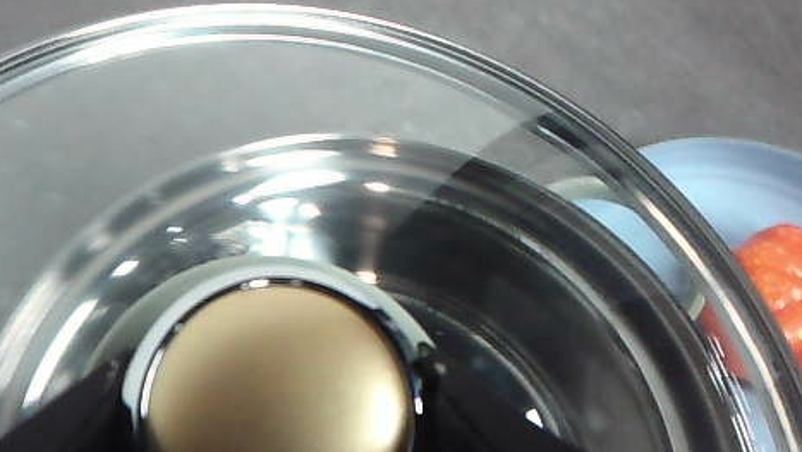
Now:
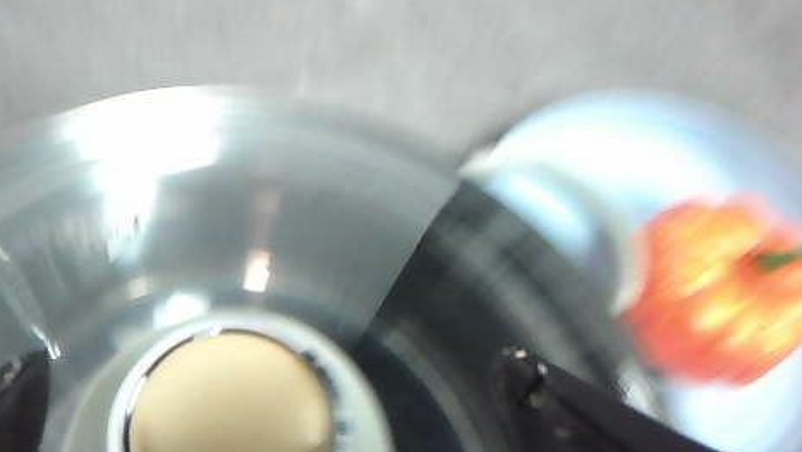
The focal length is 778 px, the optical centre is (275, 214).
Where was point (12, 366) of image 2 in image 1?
on the gripper
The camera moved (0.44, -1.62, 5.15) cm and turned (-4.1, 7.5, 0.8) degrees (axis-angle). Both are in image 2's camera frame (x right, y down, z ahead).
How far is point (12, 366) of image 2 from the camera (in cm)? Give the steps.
Match in image 1: it moves with the camera, so can't triangulate
Estimated depth ≈ 12.2 cm
